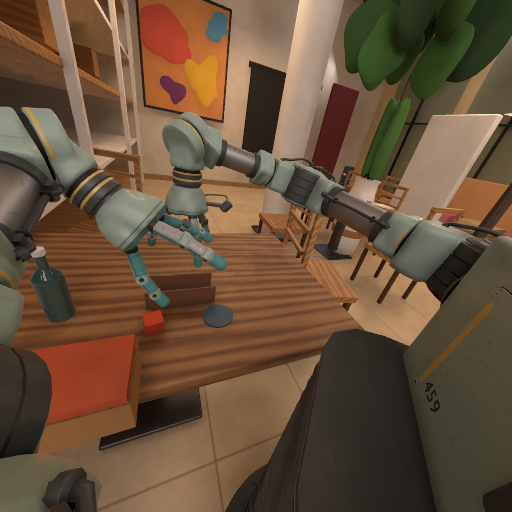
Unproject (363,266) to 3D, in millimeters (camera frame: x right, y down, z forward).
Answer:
(1473, 144, 2866)

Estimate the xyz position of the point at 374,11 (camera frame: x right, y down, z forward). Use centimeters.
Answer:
(110.6, -228.2, 195.2)

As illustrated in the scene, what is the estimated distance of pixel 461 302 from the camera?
0.780 feet

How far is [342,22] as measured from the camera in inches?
187.13

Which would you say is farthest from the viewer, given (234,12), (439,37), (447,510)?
(234,12)

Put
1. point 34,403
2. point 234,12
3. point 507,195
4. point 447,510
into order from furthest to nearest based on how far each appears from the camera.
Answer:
point 234,12
point 507,195
point 447,510
point 34,403

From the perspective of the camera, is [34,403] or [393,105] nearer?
[34,403]

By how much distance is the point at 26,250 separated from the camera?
0.174 meters

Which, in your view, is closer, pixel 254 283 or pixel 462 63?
pixel 254 283

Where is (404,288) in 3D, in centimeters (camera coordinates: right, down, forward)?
(180.1, 39.4, 253.7)

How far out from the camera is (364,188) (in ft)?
8.632

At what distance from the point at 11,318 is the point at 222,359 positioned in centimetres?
49.9

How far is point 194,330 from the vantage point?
63.9 centimetres

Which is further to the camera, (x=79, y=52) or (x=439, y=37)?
(x=79, y=52)

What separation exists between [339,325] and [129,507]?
41.23 inches

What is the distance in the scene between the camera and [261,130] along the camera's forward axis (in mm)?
5208

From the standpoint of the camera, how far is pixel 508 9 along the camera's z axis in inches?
61.61

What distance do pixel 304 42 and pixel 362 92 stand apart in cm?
497.8

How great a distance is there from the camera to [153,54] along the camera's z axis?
12.773ft

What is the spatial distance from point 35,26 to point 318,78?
7.683ft

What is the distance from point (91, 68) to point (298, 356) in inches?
153.22

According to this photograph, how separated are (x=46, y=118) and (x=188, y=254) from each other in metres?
0.798

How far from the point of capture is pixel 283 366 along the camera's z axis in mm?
1391
